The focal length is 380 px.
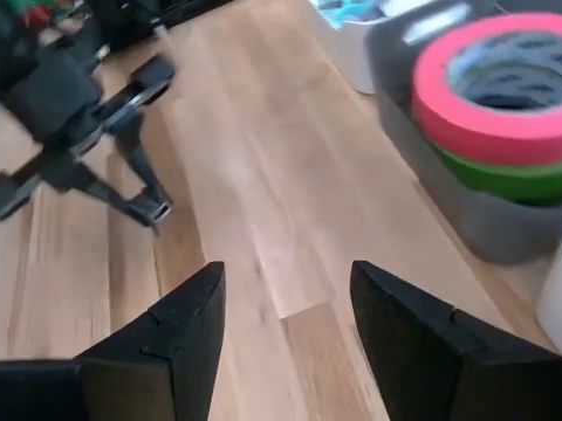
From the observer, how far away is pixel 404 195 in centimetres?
30.6

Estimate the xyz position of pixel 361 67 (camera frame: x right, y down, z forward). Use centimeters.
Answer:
(7.2, -13.0, 34.9)

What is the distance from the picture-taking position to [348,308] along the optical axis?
26.6 centimetres

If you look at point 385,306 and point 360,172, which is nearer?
point 385,306

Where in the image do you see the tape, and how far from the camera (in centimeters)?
(516, 101), 29.9 centimeters

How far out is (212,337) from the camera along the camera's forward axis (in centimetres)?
8.5

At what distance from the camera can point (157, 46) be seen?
1.726 feet

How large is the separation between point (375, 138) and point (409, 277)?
0.136 meters

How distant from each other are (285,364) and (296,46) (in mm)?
358

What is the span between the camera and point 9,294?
339mm

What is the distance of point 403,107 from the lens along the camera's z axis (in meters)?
0.292

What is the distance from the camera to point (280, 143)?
0.369 metres

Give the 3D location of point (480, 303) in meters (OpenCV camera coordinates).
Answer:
(0.128, 0.060, 0.250)

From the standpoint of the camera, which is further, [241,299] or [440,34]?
[440,34]

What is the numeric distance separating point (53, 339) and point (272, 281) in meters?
0.191

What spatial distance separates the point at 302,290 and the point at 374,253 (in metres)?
0.060

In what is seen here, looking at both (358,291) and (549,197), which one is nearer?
(358,291)

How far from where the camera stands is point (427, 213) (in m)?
0.293
